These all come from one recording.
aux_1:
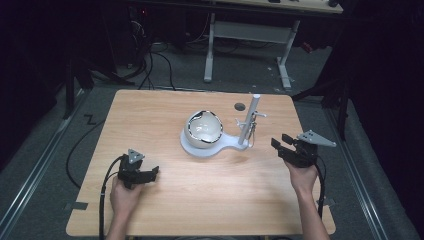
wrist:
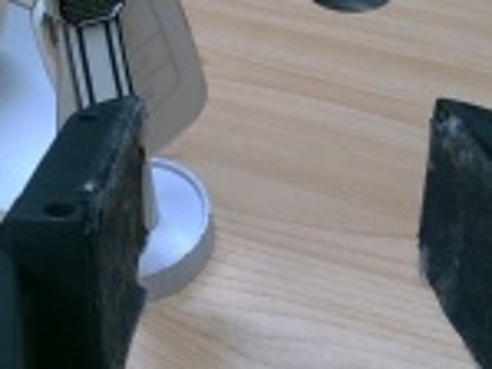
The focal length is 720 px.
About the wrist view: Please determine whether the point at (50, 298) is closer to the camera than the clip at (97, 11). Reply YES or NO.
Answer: YES
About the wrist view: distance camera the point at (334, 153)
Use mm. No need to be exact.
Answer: Approximately 301 millimetres.
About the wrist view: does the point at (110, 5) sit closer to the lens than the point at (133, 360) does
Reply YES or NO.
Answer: YES
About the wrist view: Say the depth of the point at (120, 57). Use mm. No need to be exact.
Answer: Roughly 175 millimetres.
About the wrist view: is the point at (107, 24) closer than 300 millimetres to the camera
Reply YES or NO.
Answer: YES
